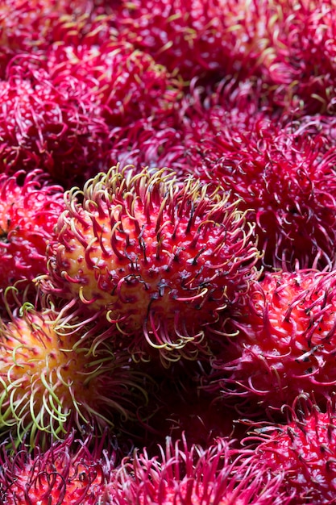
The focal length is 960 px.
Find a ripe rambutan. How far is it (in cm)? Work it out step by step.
Position in the image: (151, 256)
Endpoints: (56, 231), (248, 281)
Size in the image = √((248 − 56)² + (281 − 231)²) = 198 px
Physical size ≈ 5.2 cm
Distance from the camera = focal length × physical size ÷ size in the image = 960 × 5.2 ÷ 198 = 25.2 cm
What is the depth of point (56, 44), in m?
0.331
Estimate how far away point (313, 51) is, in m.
0.320
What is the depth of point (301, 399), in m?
0.248
